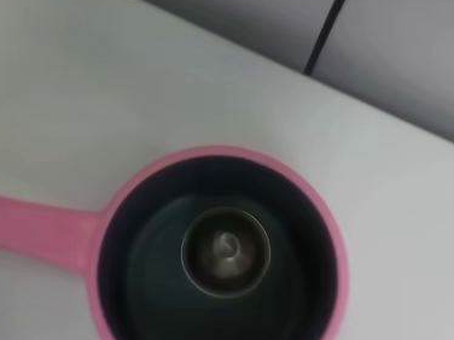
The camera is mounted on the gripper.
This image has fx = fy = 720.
[request] How far must the fingertips go to be at the pink pot near column 330, row 324? Use centimetres. No need to be exact. Return JSON.
[reply] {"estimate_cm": 12}
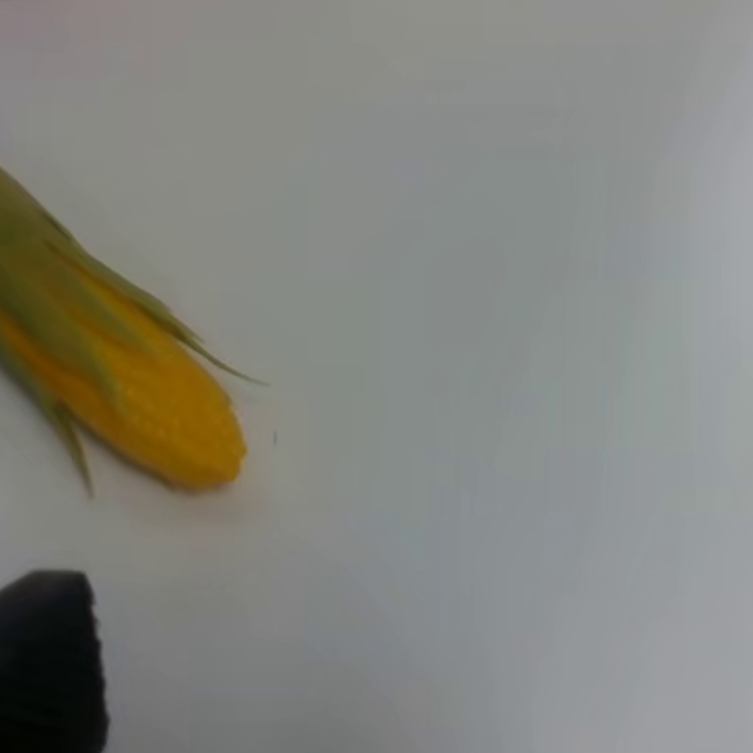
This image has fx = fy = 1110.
[request] How far must the fingertips go to be at the corn cob near column 94, row 370? Use centimetres. No need to be exact. Return JSON.
[reply] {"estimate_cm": 31}
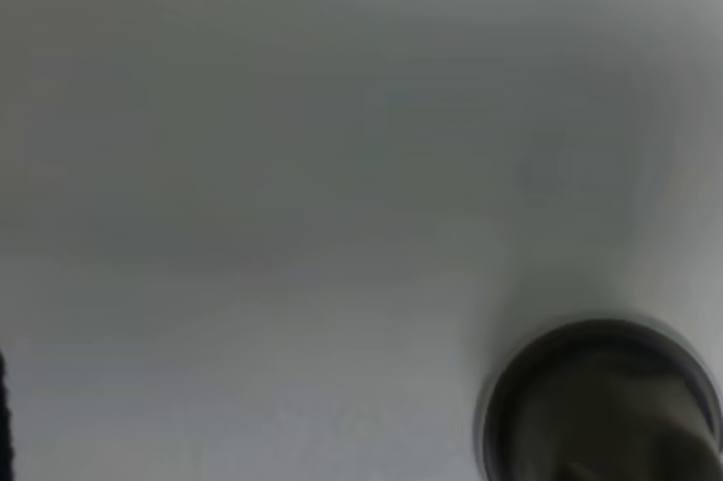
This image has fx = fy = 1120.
[request] How far must the fingertips go to be at the capsule near column 606, row 454? Use centimetres. No need to be exact. Return JSON.
[reply] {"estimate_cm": 3}
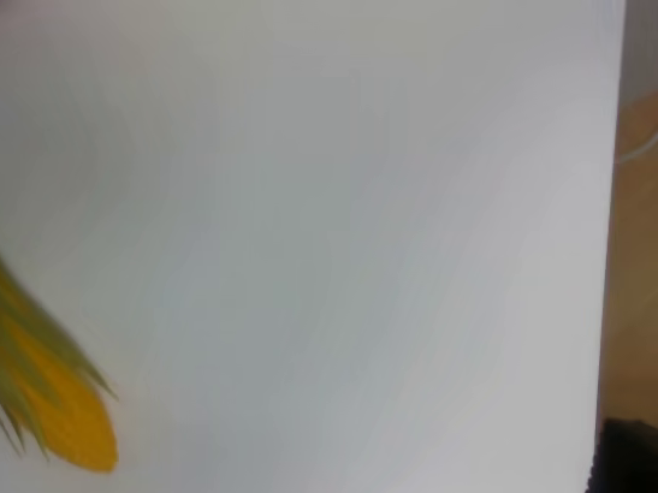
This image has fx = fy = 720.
[request] How far must the fingertips go to be at the corn near column 22, row 360? Use centimetres. No need to be exact. Return JSON.
[reply] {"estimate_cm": 31}
